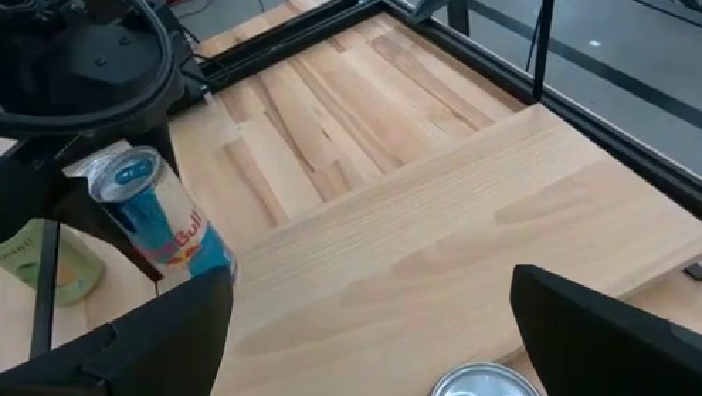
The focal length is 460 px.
Estimate, in the real 3D scene, the distance from the spot at (701, 312) to the spot at (583, 26). In m, please.
2.054 m.

Estimate the camera's range to the spot at (339, 195). In m, please.
0.499 m.

How far is the spot at (60, 312) away from the spot at (370, 37) in m?
0.552 m.

